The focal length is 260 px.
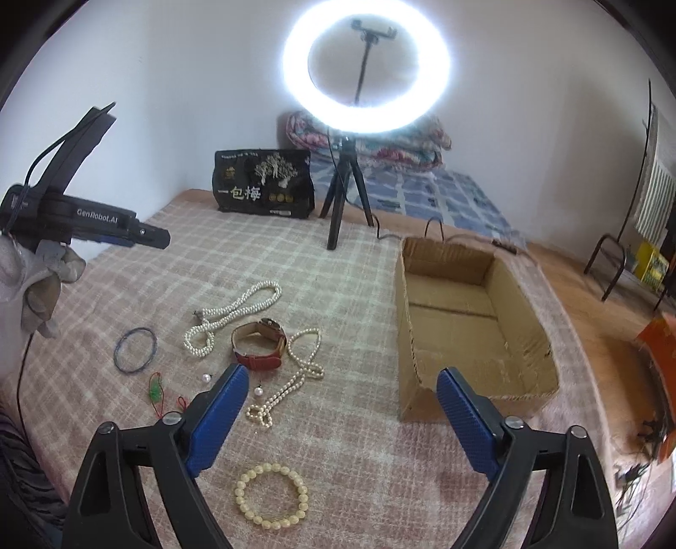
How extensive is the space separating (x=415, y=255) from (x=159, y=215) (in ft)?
2.00

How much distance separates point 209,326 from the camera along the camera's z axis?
277 millimetres

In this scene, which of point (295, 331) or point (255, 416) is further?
point (295, 331)

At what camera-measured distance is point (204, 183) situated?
698 mm

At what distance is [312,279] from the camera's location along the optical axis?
0.38m

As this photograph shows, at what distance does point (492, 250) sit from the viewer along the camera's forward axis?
20.24 inches

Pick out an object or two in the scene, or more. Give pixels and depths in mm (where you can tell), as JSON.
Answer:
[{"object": "twisted multi-strand white pearl necklace", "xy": [230, 317]}, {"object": "thin single-strand pearl necklace", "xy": [292, 382]}, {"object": "cream round-bead bracelet", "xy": [271, 495]}, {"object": "dark blue thin bangle", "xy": [135, 356]}, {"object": "red leather-strap watch", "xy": [260, 344], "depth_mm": 276}]

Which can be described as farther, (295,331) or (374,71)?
(374,71)

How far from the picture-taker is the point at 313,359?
269 millimetres

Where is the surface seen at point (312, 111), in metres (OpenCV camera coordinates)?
(-0.048, -0.308, 0.362)

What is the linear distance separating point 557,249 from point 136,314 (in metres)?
2.29

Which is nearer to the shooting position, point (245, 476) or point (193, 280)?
point (245, 476)

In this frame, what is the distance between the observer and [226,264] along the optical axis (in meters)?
0.39

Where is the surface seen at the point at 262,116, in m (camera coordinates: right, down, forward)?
(-0.323, -0.732, 0.862)

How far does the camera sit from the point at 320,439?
203mm

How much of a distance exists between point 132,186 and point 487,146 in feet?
5.71

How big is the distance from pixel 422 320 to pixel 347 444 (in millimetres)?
183

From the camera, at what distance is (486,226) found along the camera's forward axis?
2.216 ft
